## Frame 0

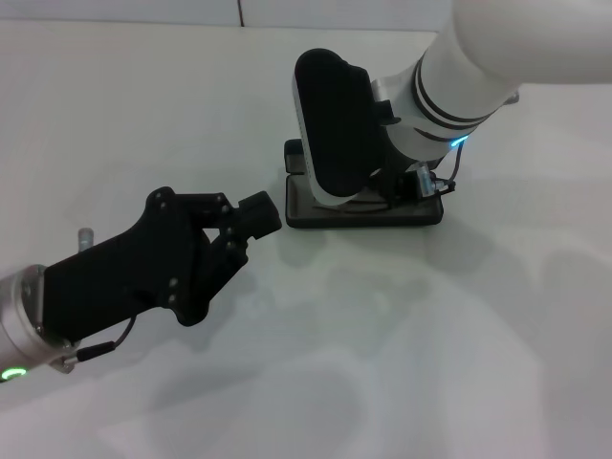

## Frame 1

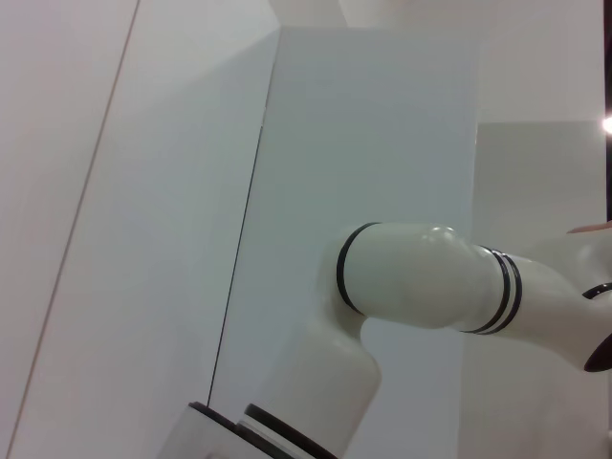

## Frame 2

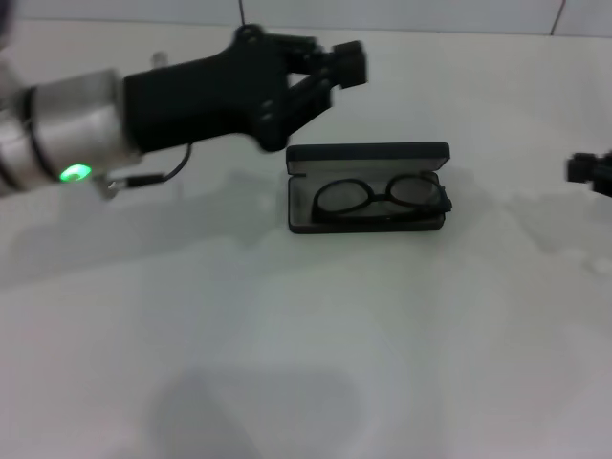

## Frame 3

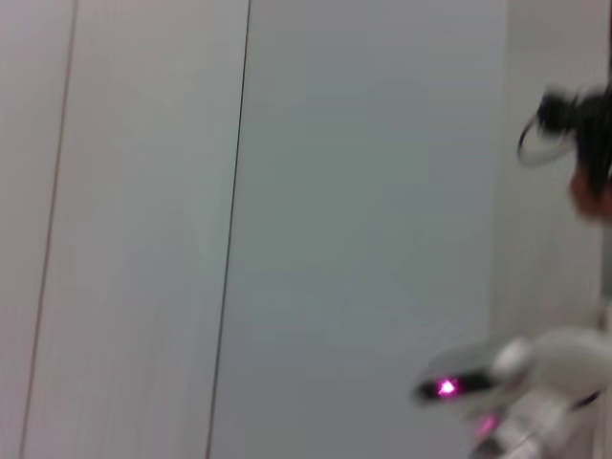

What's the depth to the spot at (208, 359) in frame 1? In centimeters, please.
Roughly 91.4 cm.
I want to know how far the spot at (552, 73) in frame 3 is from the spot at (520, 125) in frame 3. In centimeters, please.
Somewhere around 17.1 cm.
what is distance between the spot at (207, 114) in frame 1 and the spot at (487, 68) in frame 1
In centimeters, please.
139.2 cm or so.
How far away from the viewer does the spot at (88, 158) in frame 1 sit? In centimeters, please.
Around 66.3 cm.
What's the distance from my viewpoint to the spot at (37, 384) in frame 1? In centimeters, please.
That's 59.3 cm.
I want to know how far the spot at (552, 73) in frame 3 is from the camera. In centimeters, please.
Somewhere near 168.1 cm.
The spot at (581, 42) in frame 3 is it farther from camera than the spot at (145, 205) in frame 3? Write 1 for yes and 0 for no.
1
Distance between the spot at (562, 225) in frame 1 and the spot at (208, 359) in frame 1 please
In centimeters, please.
Estimated: 128.3 cm.
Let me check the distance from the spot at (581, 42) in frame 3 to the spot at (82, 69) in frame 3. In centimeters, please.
Estimated: 155.4 cm.
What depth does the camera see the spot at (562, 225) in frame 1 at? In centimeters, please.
Roughly 176.7 cm from the viewpoint.
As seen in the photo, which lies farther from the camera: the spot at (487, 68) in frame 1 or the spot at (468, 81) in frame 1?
The spot at (487, 68) in frame 1 is the more distant one.
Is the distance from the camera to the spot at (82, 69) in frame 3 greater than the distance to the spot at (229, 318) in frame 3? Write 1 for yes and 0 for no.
0
